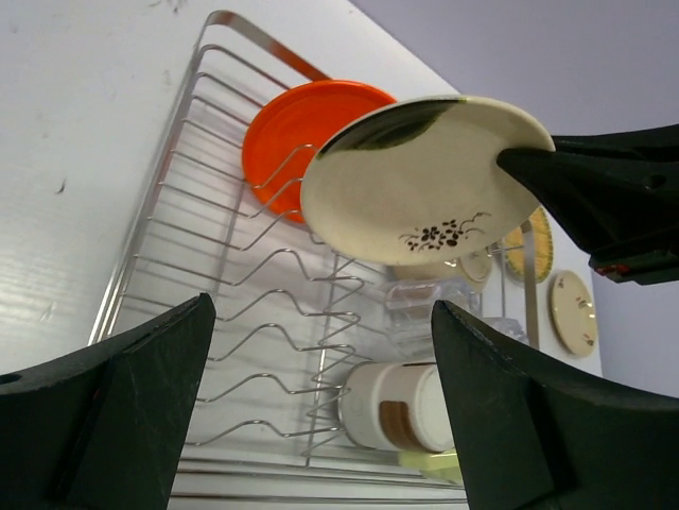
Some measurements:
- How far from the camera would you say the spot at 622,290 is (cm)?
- 82.2 centimeters
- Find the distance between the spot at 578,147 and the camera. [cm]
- 21.9 centimeters
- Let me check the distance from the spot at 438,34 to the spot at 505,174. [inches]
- 16.7 inches
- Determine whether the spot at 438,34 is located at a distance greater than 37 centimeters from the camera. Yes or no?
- Yes
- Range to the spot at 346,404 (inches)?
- 14.2 inches
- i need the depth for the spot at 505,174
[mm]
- 253 millimeters
